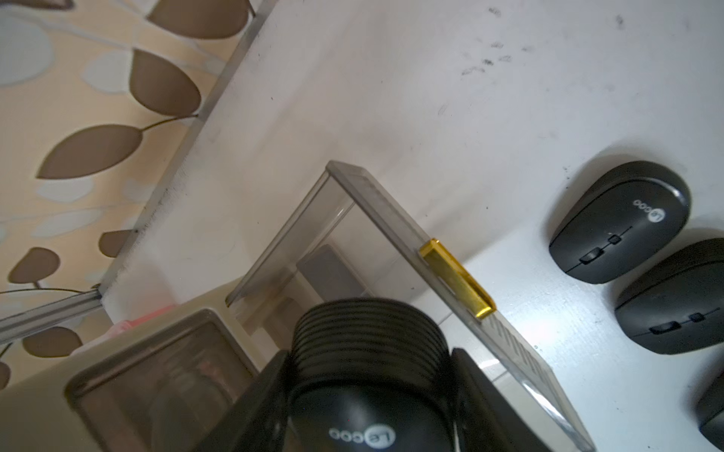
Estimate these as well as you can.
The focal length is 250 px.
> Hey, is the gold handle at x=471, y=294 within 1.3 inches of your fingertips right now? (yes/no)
No
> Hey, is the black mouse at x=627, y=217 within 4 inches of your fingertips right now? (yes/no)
No
